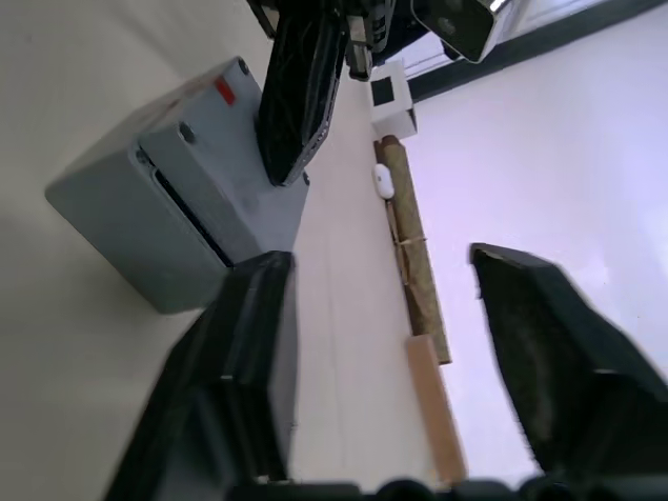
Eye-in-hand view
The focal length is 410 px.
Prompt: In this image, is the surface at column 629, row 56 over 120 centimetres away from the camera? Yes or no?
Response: no

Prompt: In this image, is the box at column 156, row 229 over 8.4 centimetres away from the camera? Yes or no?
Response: yes

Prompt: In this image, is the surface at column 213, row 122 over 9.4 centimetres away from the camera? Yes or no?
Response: yes

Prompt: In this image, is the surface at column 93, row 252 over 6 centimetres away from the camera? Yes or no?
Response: yes

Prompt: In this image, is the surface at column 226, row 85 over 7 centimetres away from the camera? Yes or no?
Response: yes

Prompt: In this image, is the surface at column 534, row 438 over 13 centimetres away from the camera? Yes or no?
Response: no

